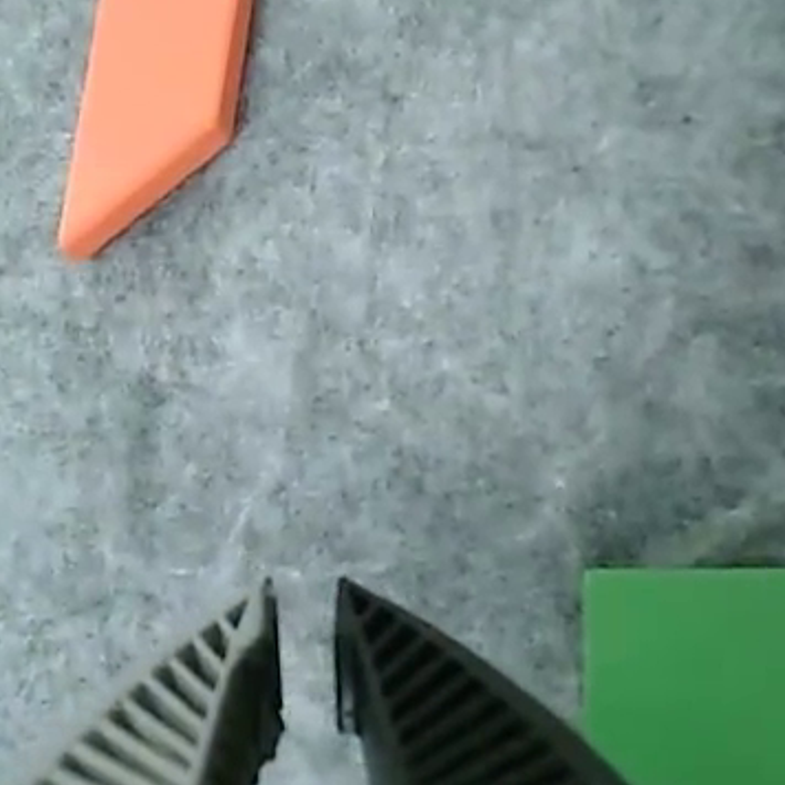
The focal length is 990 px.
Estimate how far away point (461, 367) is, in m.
0.162
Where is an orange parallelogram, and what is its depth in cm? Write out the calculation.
Pixel: (157, 82)
Edge pixels: (81, 90), (238, 118)
Size in the image = sqrt((238 - 81)^2 + (118 - 90)^2) = 159 px
True size ≈ 2.7 cm
Depth = focal length * true size / size in the image = 990 * 2.7 / 159 = 16.8 cm
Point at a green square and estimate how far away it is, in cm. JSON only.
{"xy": [717, 691], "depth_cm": 13.8}
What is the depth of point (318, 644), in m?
0.162
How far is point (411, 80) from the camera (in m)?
0.168
